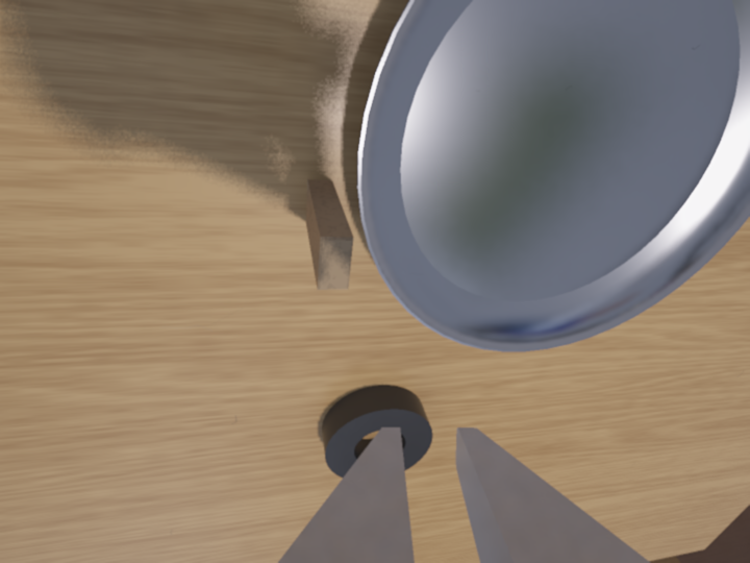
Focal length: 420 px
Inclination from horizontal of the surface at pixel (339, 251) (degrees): 0
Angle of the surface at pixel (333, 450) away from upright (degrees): 90
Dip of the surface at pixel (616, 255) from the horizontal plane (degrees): 0
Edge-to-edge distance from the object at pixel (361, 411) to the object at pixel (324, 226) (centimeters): 11
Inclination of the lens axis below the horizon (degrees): 56
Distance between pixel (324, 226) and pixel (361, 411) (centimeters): 13
